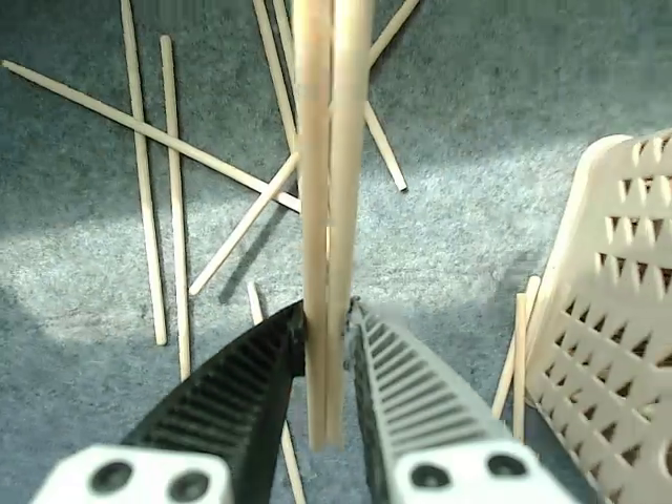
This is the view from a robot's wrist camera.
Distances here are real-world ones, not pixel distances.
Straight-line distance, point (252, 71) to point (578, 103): 19.3 cm.
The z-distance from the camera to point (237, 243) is 31.1 cm.
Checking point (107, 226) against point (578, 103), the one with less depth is point (578, 103).
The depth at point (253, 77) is 30.0 cm.
